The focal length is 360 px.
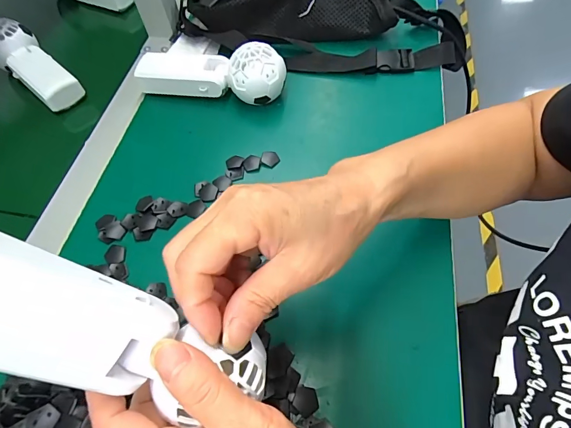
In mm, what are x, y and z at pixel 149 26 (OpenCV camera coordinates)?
(-185, -255, 493)

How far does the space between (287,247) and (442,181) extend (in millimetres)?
126

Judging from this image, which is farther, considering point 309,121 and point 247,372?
point 309,121

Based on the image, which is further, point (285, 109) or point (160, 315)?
point (285, 109)

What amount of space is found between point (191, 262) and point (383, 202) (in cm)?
11.1

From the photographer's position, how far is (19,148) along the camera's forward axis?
0.43 metres

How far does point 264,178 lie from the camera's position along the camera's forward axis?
14.37 inches

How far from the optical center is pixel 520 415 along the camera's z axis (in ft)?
0.58

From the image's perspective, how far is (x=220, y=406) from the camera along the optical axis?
0.16 meters

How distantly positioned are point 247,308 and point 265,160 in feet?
0.70

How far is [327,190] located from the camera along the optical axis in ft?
0.64

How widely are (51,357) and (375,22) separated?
0.46 meters

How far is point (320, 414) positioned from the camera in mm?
251

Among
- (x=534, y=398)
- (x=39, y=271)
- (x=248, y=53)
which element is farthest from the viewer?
(x=248, y=53)

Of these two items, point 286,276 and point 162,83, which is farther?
point 162,83

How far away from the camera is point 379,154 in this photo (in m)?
0.24

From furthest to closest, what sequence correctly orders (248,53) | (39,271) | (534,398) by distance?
(248,53), (534,398), (39,271)

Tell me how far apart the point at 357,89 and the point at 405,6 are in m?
0.12

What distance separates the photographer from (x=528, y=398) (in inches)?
7.04

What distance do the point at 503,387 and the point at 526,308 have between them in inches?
1.77

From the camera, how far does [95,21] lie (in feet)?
2.00

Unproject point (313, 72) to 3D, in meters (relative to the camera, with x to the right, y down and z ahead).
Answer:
(0.033, -0.171, 0.438)

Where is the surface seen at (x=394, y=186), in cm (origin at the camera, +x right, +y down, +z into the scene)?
(6.4, -1.6, 21.2)
